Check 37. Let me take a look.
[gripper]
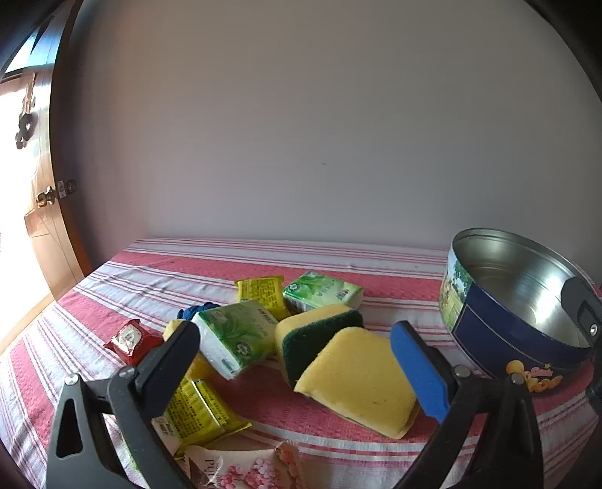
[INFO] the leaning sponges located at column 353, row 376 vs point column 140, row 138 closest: leaning sponges located at column 353, row 376
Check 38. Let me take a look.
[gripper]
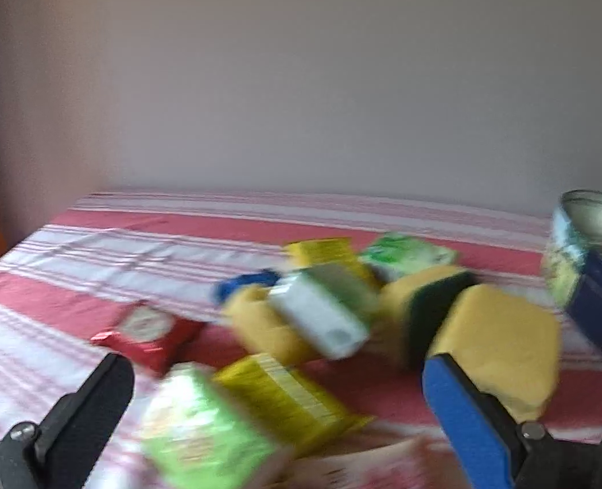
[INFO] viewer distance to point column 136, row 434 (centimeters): 15.5
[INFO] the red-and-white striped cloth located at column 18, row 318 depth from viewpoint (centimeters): 23.2
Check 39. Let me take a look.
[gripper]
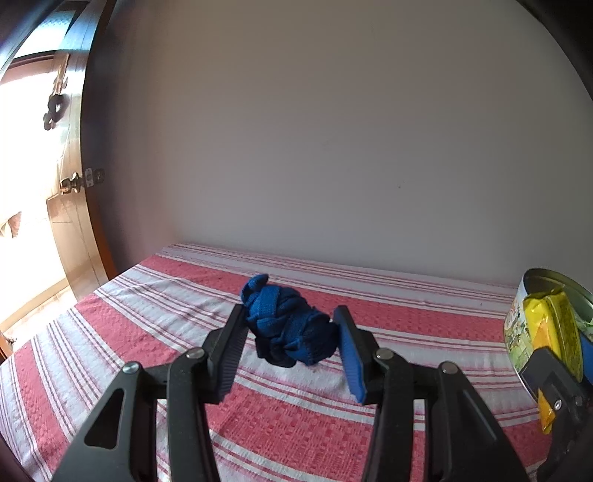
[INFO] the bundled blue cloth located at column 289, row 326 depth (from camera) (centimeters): 10.1
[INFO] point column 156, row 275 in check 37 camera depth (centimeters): 32.4
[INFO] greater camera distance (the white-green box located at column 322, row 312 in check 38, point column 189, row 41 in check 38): point column 189, row 41 in check 38
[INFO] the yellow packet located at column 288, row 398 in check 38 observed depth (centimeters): 15.3
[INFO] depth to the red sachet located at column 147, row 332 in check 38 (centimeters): 19.6
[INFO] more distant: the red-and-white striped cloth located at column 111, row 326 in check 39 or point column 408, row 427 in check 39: red-and-white striped cloth located at column 111, row 326 in check 39
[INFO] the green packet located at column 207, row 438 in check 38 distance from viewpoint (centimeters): 12.1
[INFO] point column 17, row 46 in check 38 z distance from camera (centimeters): 42.0
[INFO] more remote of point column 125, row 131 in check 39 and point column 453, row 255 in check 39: point column 125, row 131 in check 39
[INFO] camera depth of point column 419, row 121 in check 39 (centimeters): 24.7
